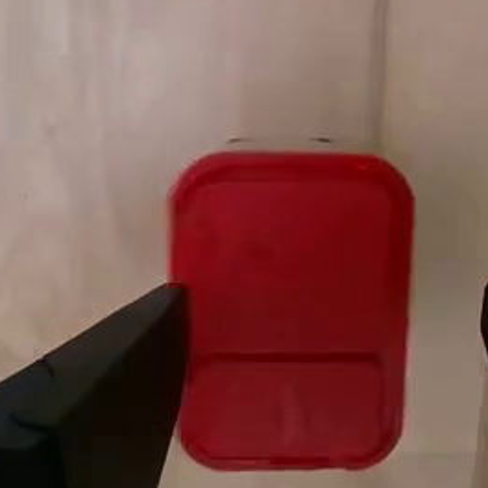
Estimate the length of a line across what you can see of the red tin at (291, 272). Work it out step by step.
True span ≈ 6.6 cm
Opposite edges: (291, 150), (291, 468)
Span in the image = 468 - 150 = 318 px
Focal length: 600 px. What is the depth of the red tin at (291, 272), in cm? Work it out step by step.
Depth = focal length × true span / span in the image = 600 × 6.6 / 318 = 12.5 cm
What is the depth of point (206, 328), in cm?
11.9
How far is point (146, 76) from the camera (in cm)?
19.1
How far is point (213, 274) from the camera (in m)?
0.117
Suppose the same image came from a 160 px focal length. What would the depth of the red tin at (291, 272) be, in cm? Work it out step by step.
Depth = focal length × true span / span in the image = 160 × 6.6 / 318 = 3.3 cm
